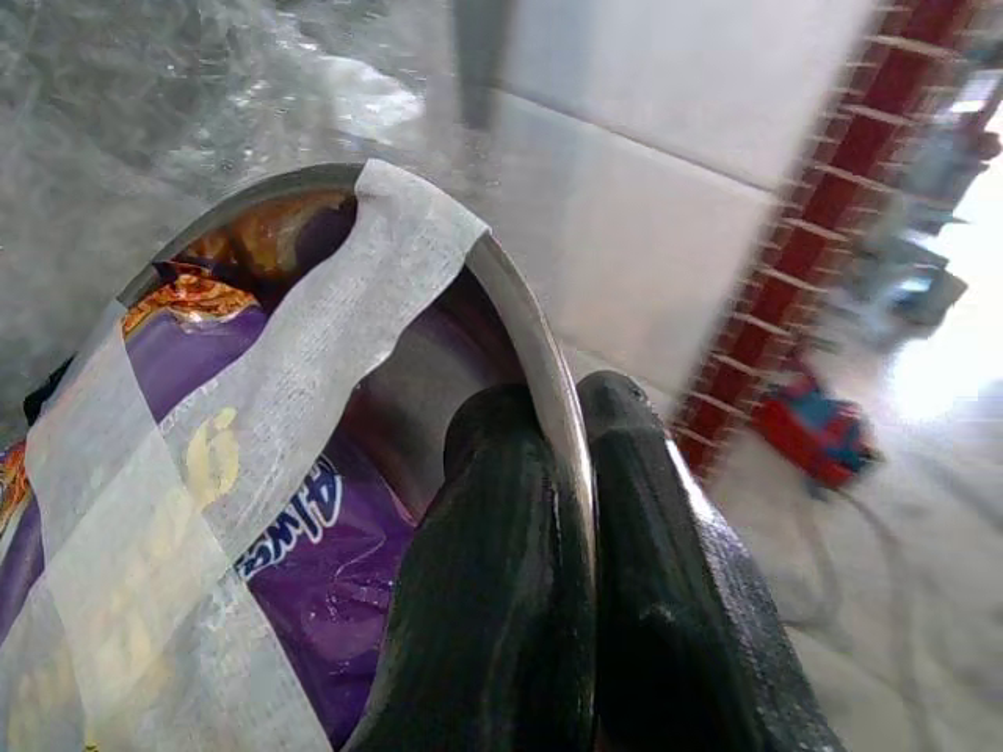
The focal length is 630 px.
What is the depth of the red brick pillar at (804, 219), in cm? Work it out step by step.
Real size ~ 7.1 cm
Edge pixels: (778, 205), (852, 245)
Size in the image = sqrt((852 - 778)**2 + (245 - 205)**2) = 84 px
Depth = focal length * real size / size in the image = 630 * 7.1 / 84 = 53.2 cm
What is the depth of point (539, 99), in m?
0.642
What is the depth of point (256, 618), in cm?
9.3
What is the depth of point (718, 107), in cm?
57.0
